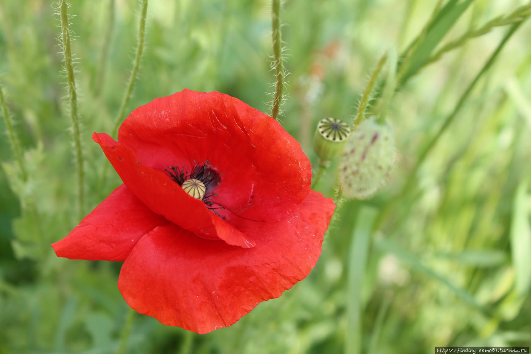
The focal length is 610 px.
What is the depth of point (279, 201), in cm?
15.1
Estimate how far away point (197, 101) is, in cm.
14.7
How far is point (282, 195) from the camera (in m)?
0.15
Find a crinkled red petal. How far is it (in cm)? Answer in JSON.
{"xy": [221, 268], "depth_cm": 14.2}
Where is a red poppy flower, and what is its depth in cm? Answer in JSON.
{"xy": [203, 211], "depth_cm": 13.4}
